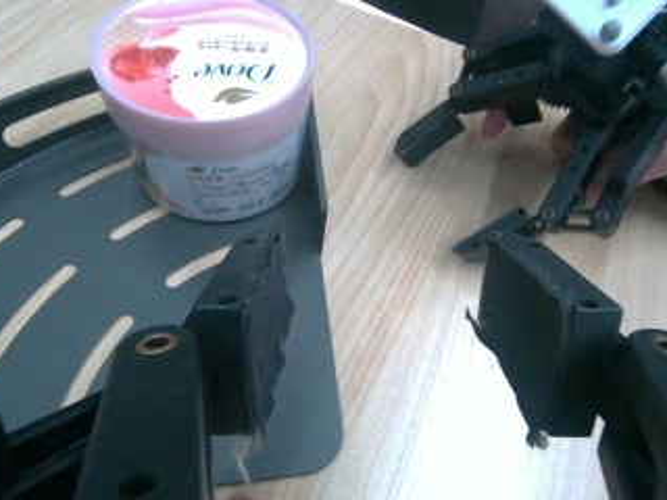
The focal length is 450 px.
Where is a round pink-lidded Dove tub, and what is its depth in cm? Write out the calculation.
Location: (201, 63)
Edges: (107, 110), (307, 110)
Apparent size = 307 - 107 = 200 px
Physical size ~ 8.4 cm
Depth = focal length * physical size / apparent size = 450 * 8.4 / 200 = 18.9 cm
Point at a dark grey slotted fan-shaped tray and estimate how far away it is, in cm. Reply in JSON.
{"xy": [7, 242], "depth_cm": 21.6}
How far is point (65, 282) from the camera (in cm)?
21.0
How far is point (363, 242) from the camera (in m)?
0.243
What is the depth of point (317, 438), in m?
0.186
